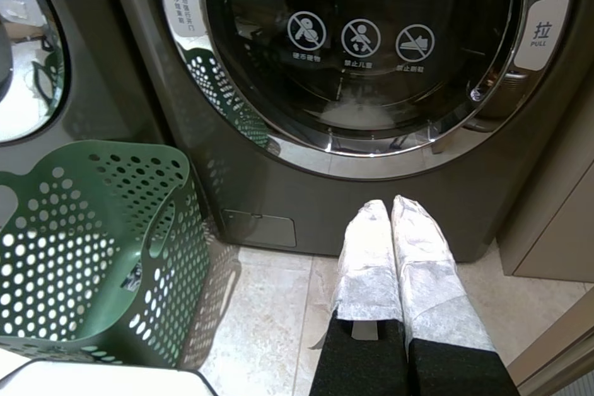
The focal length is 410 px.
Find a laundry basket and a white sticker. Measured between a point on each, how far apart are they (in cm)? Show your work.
Laundry basket: at (75, 291), depth ≈ 80.6 cm
White sticker: at (532, 58), depth ≈ 55.5 cm
Gap in the image plane ≈ 88.1 cm
Depth gap = 80.6 − 55.5 = 25.1 cm
Straight-line distance = √(gap in the image plane² + depth gap²) = √(88.1² + 25.1²) = 91.6 cm
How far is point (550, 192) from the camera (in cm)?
77.6
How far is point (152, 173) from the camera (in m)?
0.79
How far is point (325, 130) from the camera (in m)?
0.69
